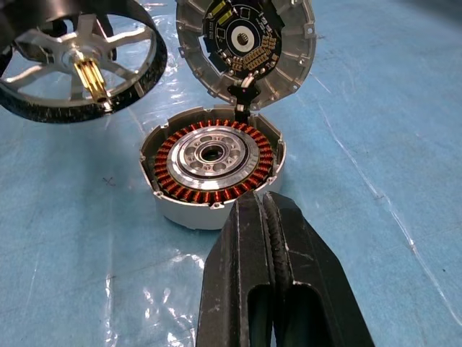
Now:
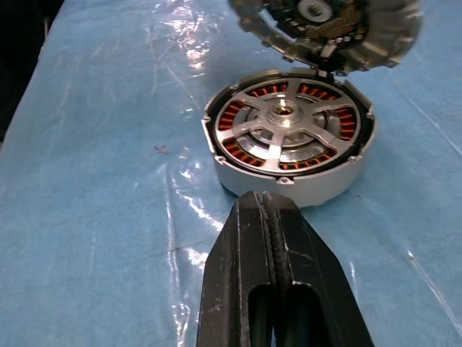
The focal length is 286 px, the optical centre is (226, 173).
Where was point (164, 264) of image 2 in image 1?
[99, 292]
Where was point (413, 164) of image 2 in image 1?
[330, 196]
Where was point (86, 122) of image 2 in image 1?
[40, 153]
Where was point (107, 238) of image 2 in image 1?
[49, 268]
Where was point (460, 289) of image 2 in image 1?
hidden
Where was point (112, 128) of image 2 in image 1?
[64, 159]
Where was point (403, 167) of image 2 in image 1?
[321, 199]
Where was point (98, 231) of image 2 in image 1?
[40, 261]
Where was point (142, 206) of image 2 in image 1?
[85, 236]
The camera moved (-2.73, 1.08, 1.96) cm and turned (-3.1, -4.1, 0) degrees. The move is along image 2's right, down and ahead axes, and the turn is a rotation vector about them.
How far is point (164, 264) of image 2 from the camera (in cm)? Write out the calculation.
Same point in image 1: (99, 292)
Lens distortion: small
Without the rotation = (99, 292) rotated by (3.1, 4.1, 0) degrees = (125, 271)
Parallax in x = 125 - 164 = -39 px
Pixels from centre = 125 - 226 = -101 px
Depth = (focal length * move right - pixels from centre * move ahead) / parallax = (286 * (-2.73) - (-101) * 1.96) / (-39) = (-780.78 - (-197.96)) / (-39) = -582.82 / (-39) = 14.9 cm
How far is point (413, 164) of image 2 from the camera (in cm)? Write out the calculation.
Same point in image 1: (330, 196)
Lens distortion: small
Without the rotation = (330, 196) rotated by (3.1, 4.1, 0) degrees = (353, 181)
Parallax in x = 353 - 413 = -60 px
Pixels from centre = 353 - 226 = 127 px
Depth = (focal length * move right - pixels from centre * move ahead) / parallax = (286 * (-2.73) - 127 * 1.96) / (-60) = (-780.78 - 248.92) / (-60) = -1029.7 / (-60) = 17.2 cm
